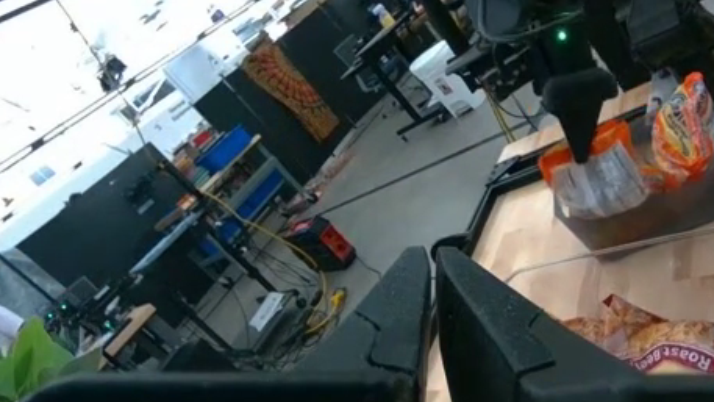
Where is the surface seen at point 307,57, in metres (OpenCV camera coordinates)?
(-0.560, -1.639, 5.737)

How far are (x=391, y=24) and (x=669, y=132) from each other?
414.8 centimetres

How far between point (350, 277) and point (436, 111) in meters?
2.063

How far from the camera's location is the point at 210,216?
3549 millimetres

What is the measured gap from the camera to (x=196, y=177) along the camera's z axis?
4809 millimetres

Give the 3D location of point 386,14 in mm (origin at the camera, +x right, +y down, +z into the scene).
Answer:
(268, -1651, 4412)

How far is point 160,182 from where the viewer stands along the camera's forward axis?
340.6 cm

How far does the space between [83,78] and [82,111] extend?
0.975ft

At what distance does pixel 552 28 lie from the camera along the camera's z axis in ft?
1.546

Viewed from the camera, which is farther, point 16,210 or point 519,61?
point 16,210

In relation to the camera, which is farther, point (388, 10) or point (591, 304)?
point (388, 10)

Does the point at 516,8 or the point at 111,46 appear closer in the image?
the point at 516,8

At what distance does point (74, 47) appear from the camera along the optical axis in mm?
4347

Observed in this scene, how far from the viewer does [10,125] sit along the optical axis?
410.1cm

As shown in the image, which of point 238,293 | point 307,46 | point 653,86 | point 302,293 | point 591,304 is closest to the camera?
point 591,304

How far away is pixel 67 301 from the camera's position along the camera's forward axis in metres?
3.093

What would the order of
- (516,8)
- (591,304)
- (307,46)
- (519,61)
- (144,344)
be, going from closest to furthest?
(516,8) < (519,61) < (591,304) < (144,344) < (307,46)

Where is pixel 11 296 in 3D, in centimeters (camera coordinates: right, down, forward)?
(-234.8, 64.6, 359.0)

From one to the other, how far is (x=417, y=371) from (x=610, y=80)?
43.7cm

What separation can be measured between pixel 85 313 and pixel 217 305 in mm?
1560

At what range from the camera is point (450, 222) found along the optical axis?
3.017m

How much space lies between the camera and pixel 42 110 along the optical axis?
4.258 metres

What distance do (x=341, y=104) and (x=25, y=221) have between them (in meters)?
3.324
